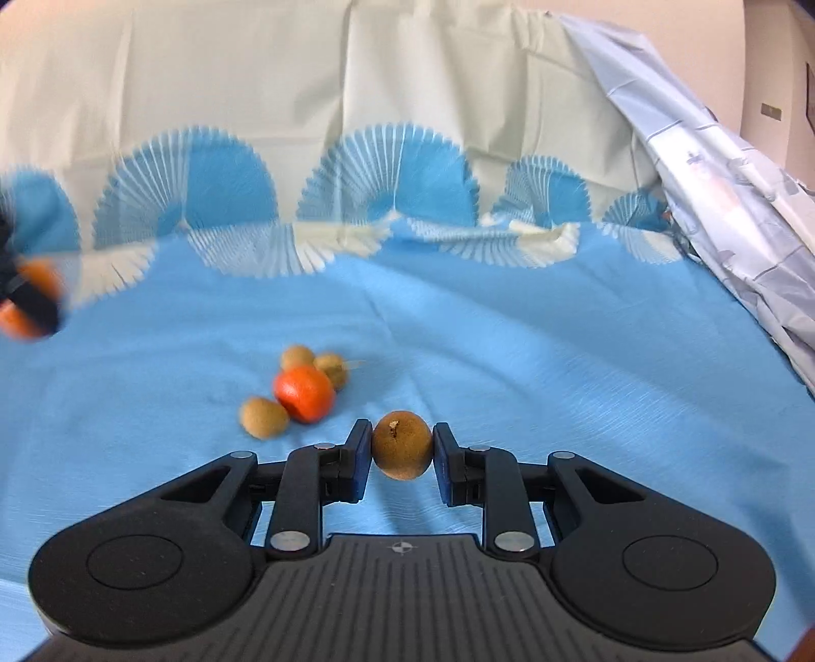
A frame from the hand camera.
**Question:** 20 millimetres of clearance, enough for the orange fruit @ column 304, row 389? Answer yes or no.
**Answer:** No.

